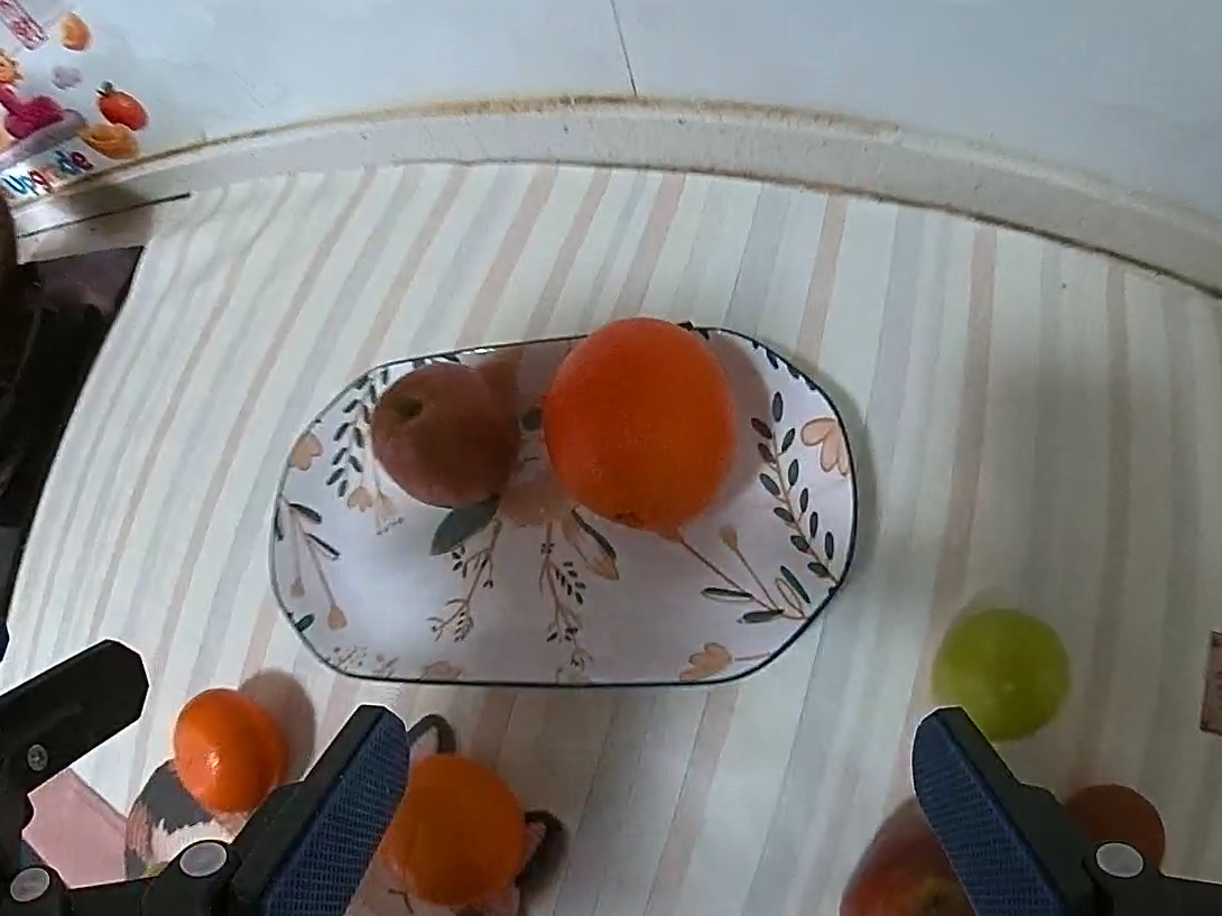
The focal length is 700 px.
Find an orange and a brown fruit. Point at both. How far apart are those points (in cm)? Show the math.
Orange: pixel (640, 414), depth ~ 24.1 cm
Brown fruit: pixel (441, 428), depth ~ 26.6 cm
Difference across the image ~ 8.0 cm
Depth difference = 26.6 - 24.1 = 2.5 cm
Straight-line distance = sqrt(difference across the image**2 + depth difference**2) = sqrt(8.0**2 + 2.5**2) = 8.4 cm
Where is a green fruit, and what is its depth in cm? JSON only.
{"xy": [1001, 662], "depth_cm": 22.3}
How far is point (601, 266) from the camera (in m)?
0.357
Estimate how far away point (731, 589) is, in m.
0.288
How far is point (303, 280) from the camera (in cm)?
39.4
